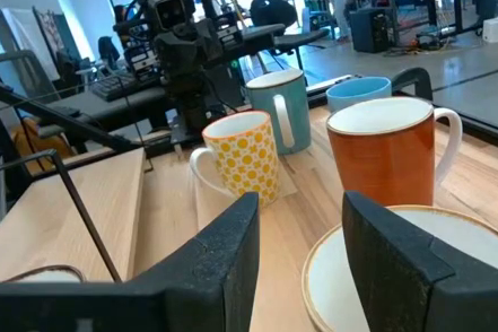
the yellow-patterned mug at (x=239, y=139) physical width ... 0.104 m
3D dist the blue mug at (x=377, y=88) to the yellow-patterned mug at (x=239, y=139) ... 0.211 m
